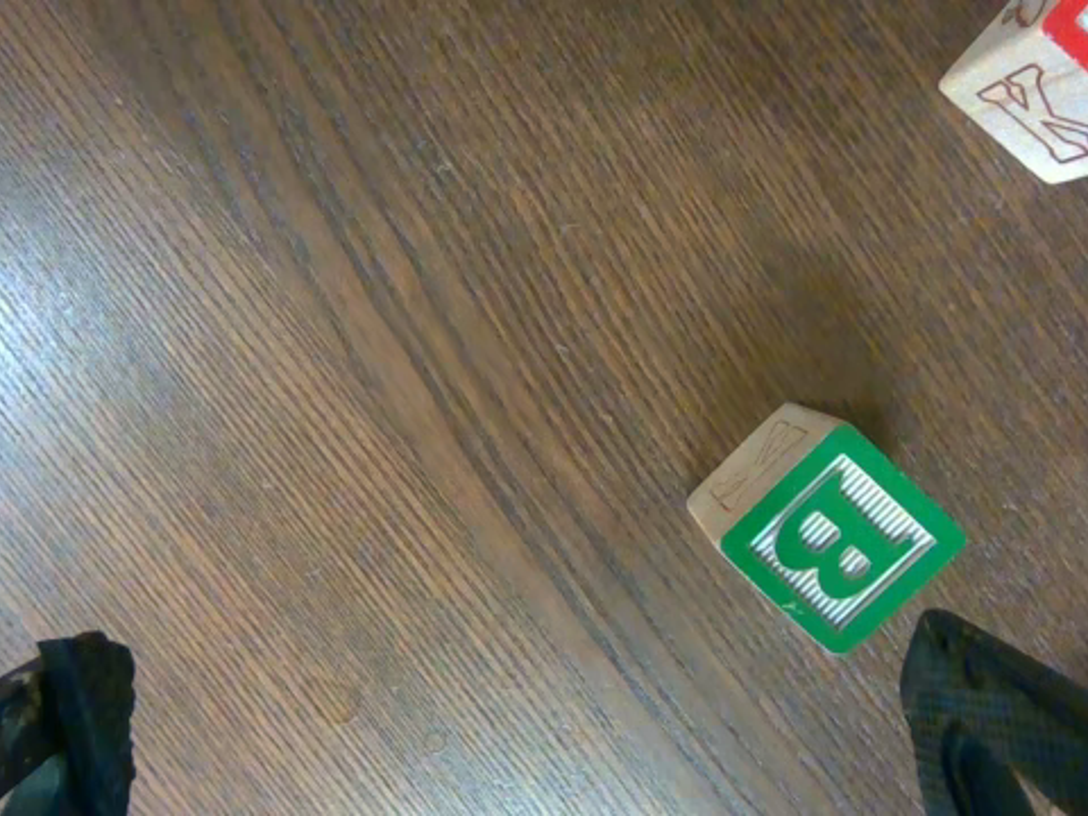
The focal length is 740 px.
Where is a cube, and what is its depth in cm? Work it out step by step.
Location: (814, 513)
Edges: (740, 447), (904, 600)
Size in pixels = √((904 - 740)² + (600 - 447)²) = 224 px
Physical size ≈ 4.9 cm
Distance = focal length × physical size / size in pixels = 740 × 4.9 / 224 = 16.2 cm
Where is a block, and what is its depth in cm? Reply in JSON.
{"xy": [1086, 78], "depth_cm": 14.5}
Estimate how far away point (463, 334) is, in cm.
18.5
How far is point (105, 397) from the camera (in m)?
0.19
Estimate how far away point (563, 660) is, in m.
0.19
